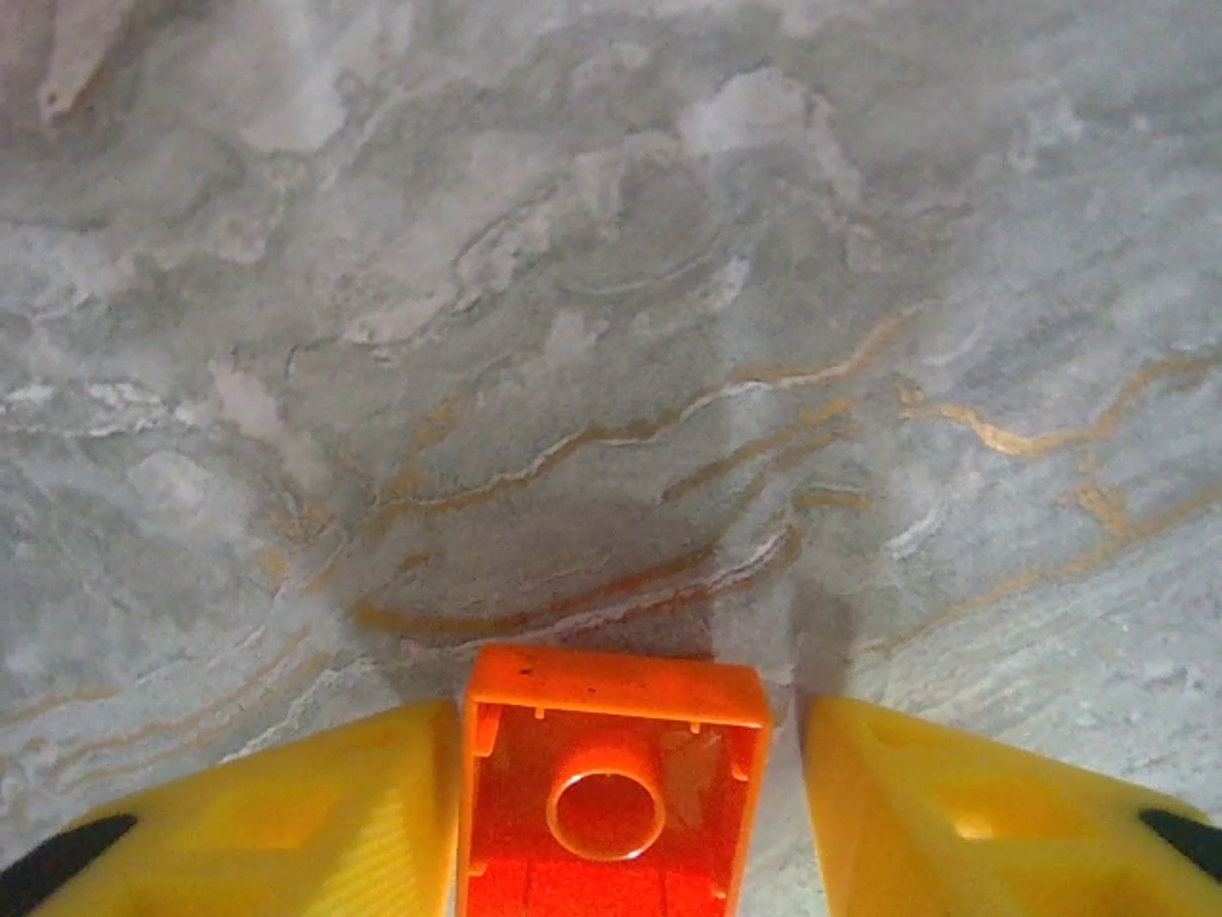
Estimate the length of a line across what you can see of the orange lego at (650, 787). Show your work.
Real span ≈ 3.1 cm
Endpoints: (465, 780), (757, 792)
Span in pixels = √((757 - 465)² + (792 - 780)²) = 292 px
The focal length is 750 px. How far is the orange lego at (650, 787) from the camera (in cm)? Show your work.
Depth = focal length · real span / span in pixels = 750 · 3.1 / 292 = 8.0 cm
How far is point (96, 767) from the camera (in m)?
0.10
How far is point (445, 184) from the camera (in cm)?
7.5
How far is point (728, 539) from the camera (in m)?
0.09
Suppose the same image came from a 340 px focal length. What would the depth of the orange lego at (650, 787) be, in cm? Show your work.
Depth = focal length · real span / span in pixels = 340 · 3.1 / 292 = 3.6 cm
